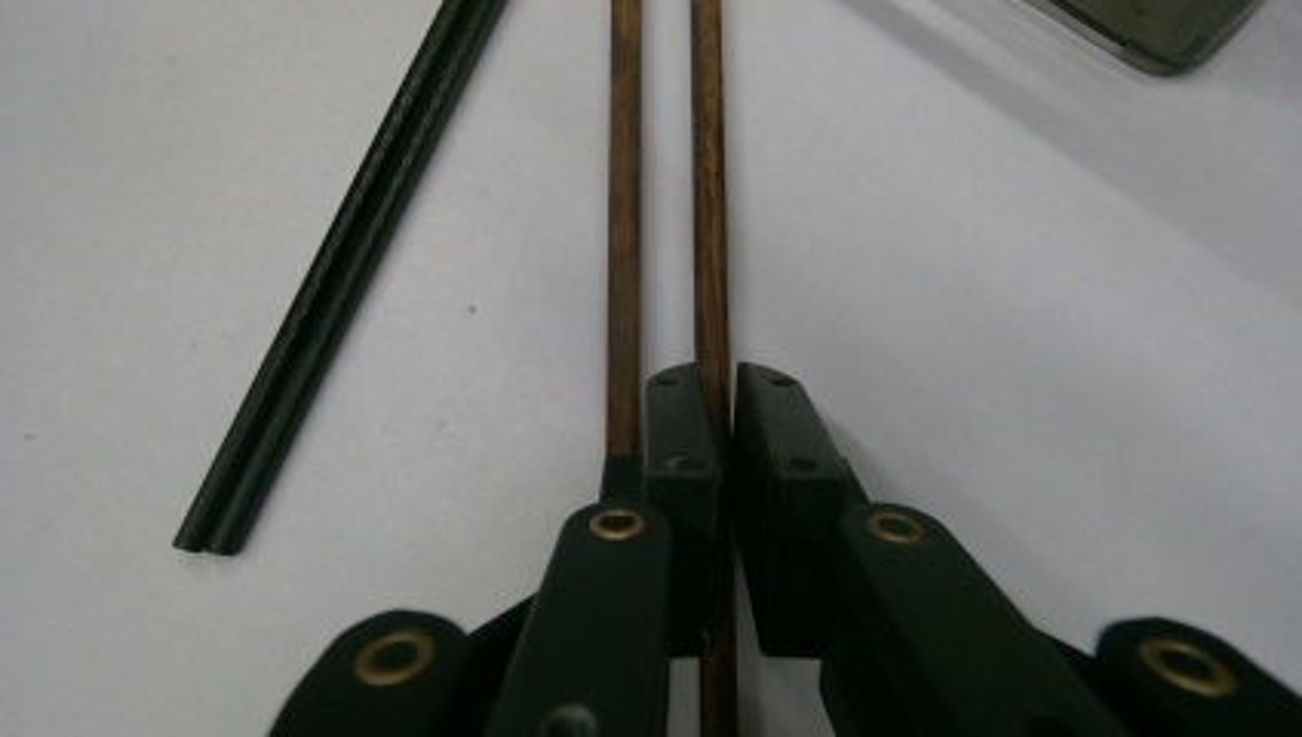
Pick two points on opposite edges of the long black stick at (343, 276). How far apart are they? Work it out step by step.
Actual span ≈ 1.0 cm
Opposite edges: (313, 261), (363, 286)
Span in the image = sqrt((363 - 313)^2 + (286 - 261)^2) = 56 px
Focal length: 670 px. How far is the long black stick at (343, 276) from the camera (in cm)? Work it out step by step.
Depth = focal length * actual span / span in the image = 670 * 1.0 / 56 = 12.0 cm
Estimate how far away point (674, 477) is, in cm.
7.2
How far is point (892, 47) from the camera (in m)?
0.144
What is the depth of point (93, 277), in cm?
12.3
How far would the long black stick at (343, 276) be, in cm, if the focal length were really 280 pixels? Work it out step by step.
Depth = focal length * actual span / span in the image = 280 * 1.0 / 56 = 5.0 cm
